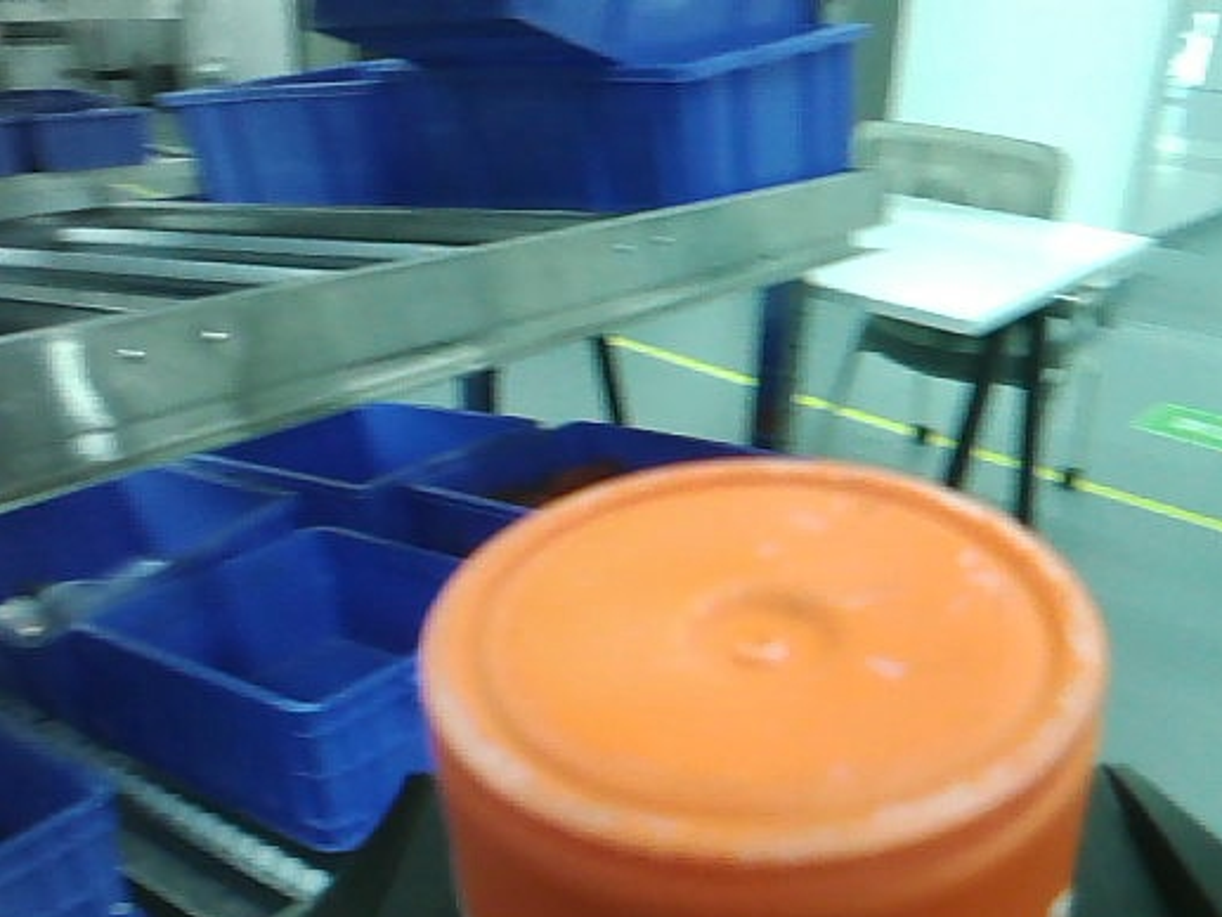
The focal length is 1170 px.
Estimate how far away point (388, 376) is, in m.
0.920
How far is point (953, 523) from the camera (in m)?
0.093
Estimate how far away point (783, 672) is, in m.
0.079
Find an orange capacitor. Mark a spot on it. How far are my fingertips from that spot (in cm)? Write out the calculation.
Where the fingertips would meet: pixel (750, 817), depth: about 12.0 cm
Orange capacitor: pixel (764, 783), depth: about 7.1 cm
Forward = object depth - fingertip depth = 7.1 - 12.0 = -4.9 cm
Right of the fingertips: about 0.1 cm
Down from the fingertips: about -1.4 cm
Straight-line distance = sqrt(forward^2 + right^2 + down^2) = sqrt((-4.9)^2 + 0.1^2 + (-1.4)^2) = 5.1 cm
